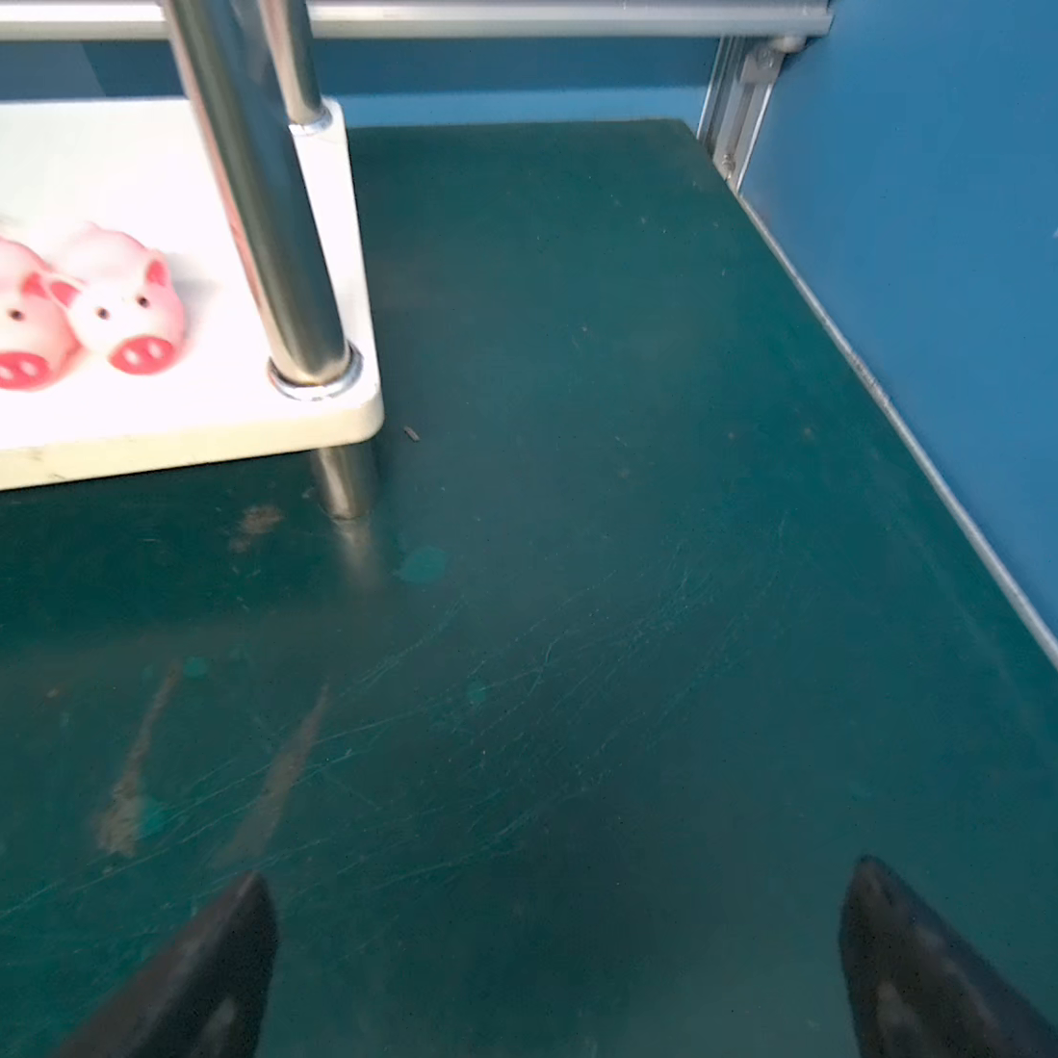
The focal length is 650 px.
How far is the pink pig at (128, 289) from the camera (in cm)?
18.7
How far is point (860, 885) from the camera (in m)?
0.095
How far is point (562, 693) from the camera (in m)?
0.231
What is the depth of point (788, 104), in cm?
40.6
